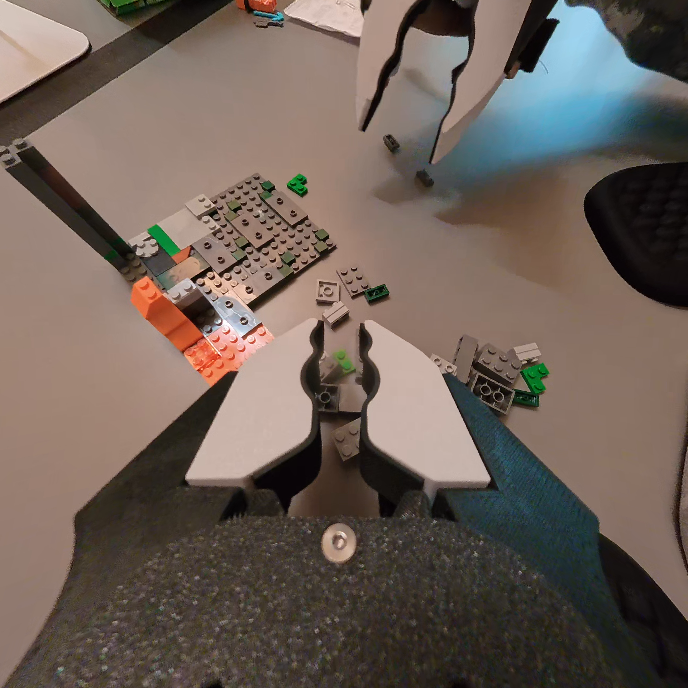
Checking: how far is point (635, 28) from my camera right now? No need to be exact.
It's 22 centimeters away.

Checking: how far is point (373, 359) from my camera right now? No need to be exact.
It's 10 centimeters away.

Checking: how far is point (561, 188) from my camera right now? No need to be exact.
It's 25 centimeters away.

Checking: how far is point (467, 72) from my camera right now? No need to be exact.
It's 17 centimeters away.

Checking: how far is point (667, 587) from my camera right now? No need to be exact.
It's 15 centimeters away.

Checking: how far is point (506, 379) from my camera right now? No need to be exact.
It's 18 centimeters away.

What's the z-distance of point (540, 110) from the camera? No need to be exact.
Point (540, 110) sits about 29 centimeters away.

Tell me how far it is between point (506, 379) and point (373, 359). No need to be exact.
12 centimeters

